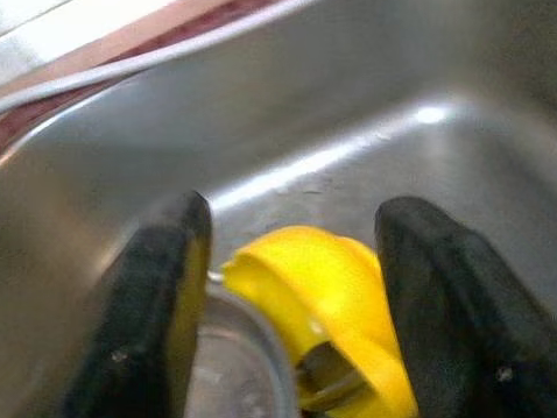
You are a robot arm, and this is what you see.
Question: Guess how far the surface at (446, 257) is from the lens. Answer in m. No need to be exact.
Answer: 0.07 m

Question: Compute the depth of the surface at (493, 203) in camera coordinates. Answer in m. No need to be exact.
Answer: 0.33 m

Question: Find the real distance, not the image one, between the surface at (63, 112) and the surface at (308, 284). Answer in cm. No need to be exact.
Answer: 22 cm

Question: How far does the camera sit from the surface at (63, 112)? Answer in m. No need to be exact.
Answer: 0.32 m

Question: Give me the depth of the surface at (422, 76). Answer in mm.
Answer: 349 mm

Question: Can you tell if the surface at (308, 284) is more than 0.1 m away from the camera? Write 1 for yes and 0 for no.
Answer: 1

